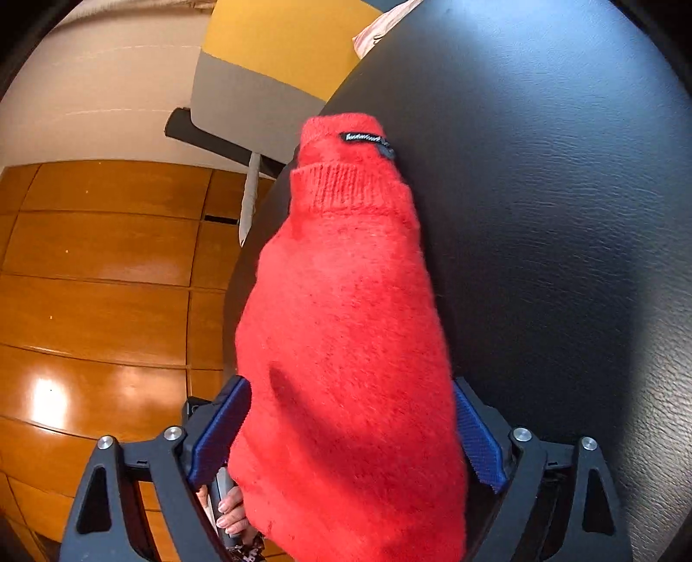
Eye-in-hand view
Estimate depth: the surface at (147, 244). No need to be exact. Roughly 104 cm.
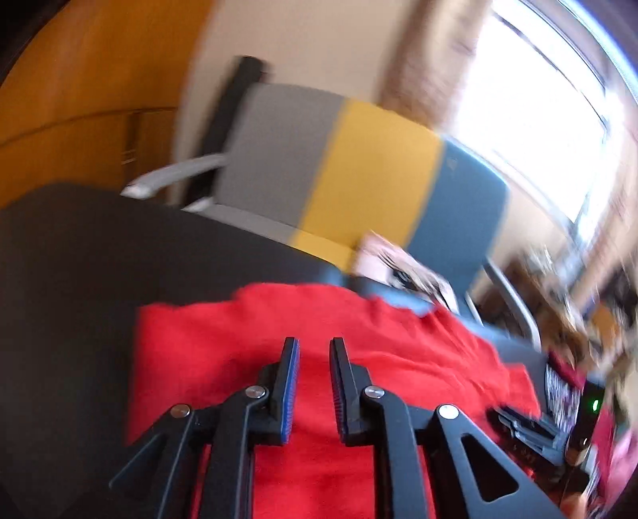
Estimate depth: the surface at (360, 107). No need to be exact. Roughly 71 cm.
